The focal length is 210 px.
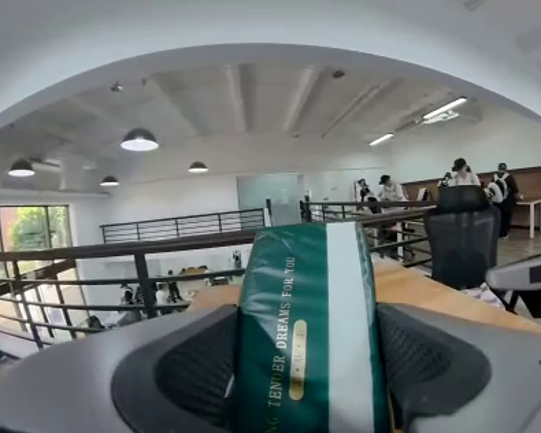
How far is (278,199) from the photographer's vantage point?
22.225 ft

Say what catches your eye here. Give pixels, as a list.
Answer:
- packet (304, 373)

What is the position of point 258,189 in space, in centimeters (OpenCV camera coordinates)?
(-40.8, -86.1, 667.3)

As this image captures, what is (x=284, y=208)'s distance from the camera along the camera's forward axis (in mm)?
6817

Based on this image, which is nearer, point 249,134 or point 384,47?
point 384,47

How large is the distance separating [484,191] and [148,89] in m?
4.962

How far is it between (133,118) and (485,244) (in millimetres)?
6271

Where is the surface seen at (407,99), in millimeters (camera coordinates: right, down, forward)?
(3304, -2933, 3950)

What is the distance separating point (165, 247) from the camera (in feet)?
3.779

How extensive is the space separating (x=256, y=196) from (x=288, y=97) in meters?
3.188

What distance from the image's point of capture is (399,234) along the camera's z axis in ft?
9.094

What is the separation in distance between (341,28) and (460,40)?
1446 millimetres

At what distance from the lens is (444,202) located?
1.015 meters

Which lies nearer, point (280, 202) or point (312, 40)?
point (312, 40)

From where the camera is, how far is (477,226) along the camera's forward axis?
88.3 centimetres

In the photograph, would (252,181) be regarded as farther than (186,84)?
Yes

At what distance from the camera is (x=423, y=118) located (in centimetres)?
370.3

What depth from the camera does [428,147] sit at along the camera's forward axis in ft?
15.465
